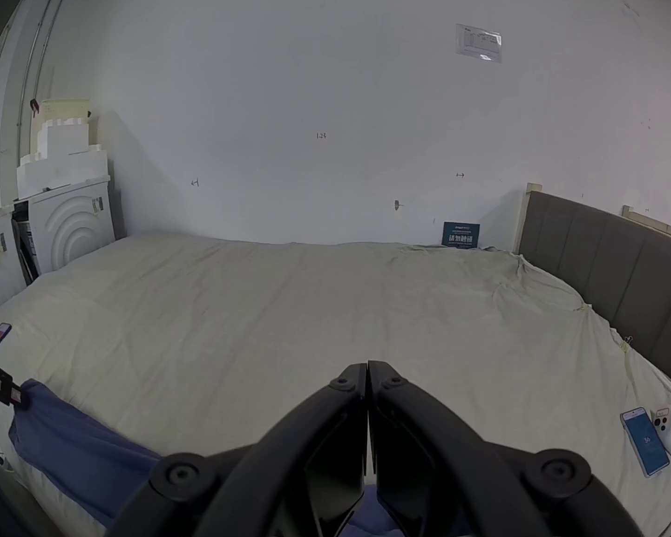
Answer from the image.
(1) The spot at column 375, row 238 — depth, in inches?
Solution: Somewhere near 46.2 inches.
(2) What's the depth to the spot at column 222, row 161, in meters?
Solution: Looks like 1.120 meters.
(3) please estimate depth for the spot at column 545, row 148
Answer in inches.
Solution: 34.9 inches or so.
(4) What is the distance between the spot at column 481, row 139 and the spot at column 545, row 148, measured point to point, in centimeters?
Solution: Roughly 35.6 centimeters.
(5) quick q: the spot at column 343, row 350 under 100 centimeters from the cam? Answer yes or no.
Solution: Yes.
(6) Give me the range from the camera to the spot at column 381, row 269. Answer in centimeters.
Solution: It's about 87.4 centimeters away.
